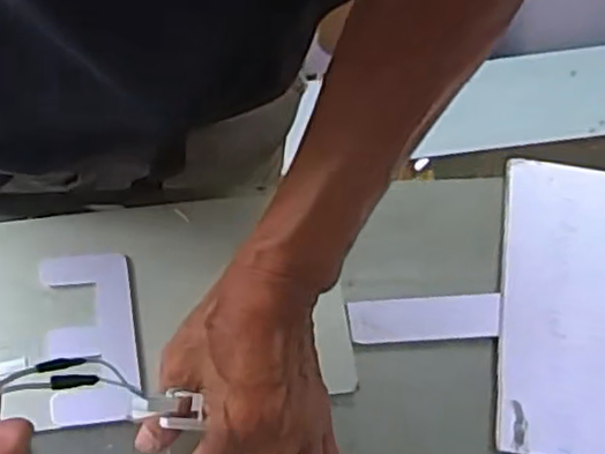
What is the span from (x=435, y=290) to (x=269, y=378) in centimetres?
19.0

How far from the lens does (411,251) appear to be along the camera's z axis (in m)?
0.558

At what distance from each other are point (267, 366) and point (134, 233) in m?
0.155

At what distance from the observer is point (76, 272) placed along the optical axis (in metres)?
0.479

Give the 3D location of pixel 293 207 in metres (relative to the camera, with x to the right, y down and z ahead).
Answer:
(-0.007, -0.009, 0.405)

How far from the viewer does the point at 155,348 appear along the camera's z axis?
18.79 inches

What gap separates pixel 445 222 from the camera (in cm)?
57.0

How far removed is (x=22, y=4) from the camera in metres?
0.267

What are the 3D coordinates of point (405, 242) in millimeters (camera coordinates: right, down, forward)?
(65, 12, 560)

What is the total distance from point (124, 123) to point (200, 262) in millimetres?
153

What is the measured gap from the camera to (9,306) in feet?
1.523

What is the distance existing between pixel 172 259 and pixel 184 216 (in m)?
0.031

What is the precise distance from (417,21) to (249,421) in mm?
203

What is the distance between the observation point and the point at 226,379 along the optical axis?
38.9 centimetres

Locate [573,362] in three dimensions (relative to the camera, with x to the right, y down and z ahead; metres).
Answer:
(0.170, 0.091, 0.554)

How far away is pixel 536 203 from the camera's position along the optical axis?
582 millimetres

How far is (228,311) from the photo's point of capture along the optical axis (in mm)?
402
